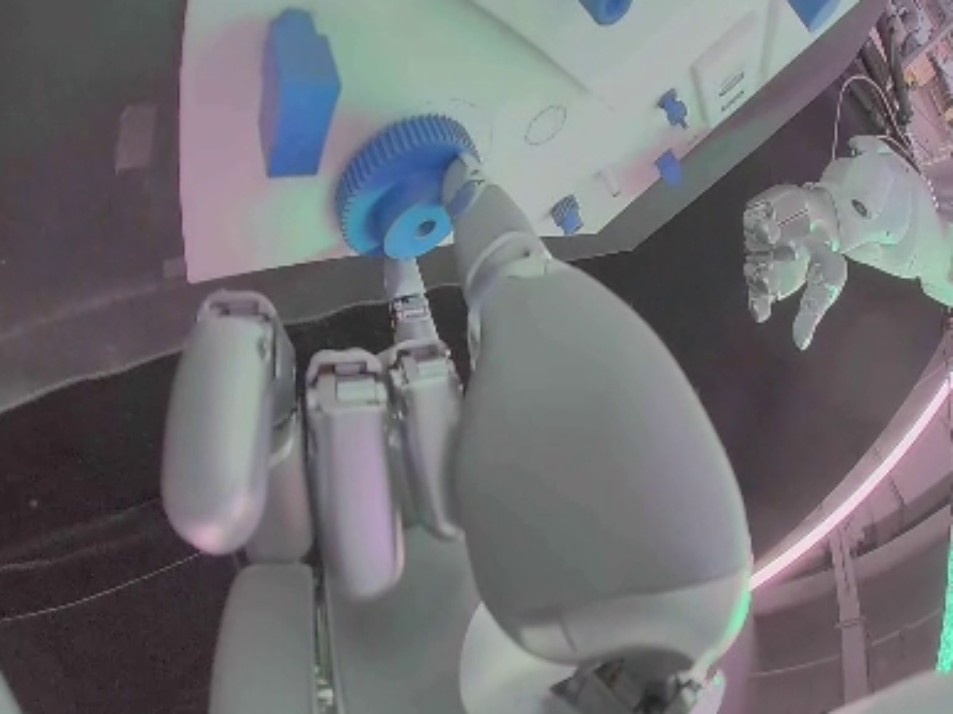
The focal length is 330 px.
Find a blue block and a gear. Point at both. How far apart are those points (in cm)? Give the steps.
Blue block: pixel (299, 92), depth ~ 5.0 cm
Gear: pixel (402, 195), depth ~ 11.2 cm
Offset across the image ~ 0.3 cm
Depth offset = 11.2 - 5.0 = 6.2 cm
Distance = sqrt(offset across the image**2 + depth offset**2) = sqrt(0.3**2 + 6.2**2) = 6.2 cm
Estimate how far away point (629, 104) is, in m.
0.170
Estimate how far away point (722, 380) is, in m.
0.886
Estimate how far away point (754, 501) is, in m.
0.850
